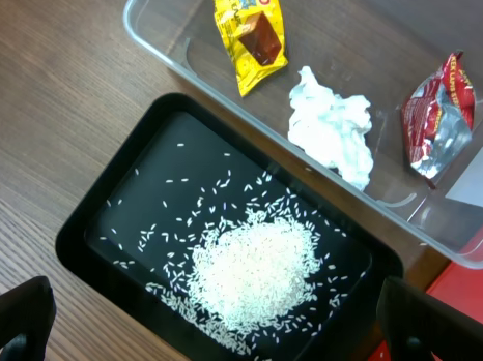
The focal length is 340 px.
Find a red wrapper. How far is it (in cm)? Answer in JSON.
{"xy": [438, 108], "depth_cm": 27.7}
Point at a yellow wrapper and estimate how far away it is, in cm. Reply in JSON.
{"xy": [247, 9], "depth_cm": 27.2}
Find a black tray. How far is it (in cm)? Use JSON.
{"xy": [180, 145], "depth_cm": 33.0}
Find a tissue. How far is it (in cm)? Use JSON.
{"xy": [330, 119], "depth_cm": 29.6}
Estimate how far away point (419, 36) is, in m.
0.325
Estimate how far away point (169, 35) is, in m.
0.328
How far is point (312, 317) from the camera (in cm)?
33.5
